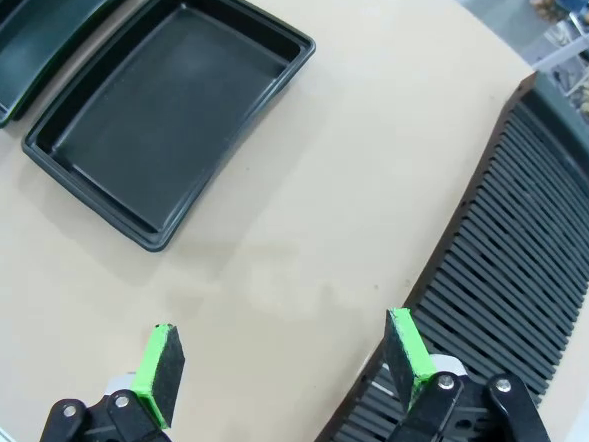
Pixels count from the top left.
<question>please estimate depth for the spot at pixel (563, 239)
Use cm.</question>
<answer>The camera is 27.6 cm from the spot at pixel (563, 239).</answer>
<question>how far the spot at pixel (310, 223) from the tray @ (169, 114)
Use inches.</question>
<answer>Just about 5.2 in.</answer>
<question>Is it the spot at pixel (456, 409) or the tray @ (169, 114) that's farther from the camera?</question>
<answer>Looks like the tray @ (169, 114).</answer>
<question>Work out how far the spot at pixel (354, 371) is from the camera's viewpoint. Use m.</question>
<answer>About 0.247 m from the camera.</answer>
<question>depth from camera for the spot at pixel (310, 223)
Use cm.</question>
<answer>Depth: 25.8 cm.</answer>
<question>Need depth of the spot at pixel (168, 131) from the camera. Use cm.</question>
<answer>Estimated at 24.7 cm.</answer>
